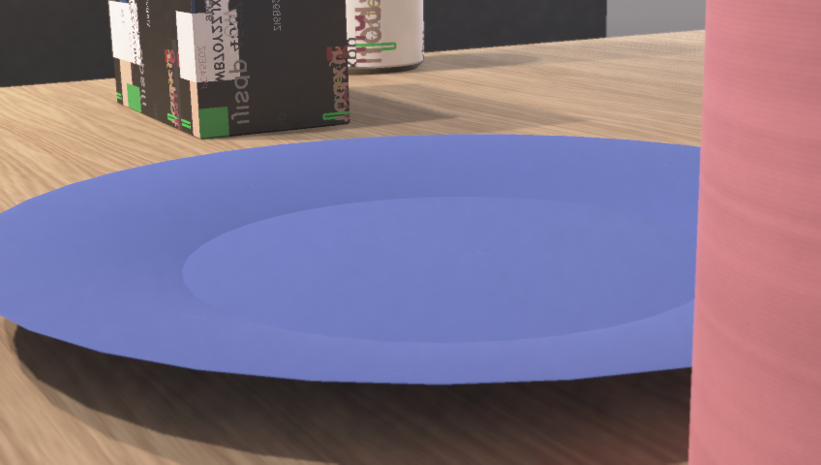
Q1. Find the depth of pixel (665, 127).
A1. 0.483 metres

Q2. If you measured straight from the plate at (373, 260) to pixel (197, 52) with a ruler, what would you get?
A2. 0.216 metres

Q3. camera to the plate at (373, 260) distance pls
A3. 0.283 metres

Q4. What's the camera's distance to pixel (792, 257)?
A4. 0.121 metres

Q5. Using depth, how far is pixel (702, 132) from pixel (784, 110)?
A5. 0.025 metres

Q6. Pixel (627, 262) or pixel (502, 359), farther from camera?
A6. Pixel (627, 262)

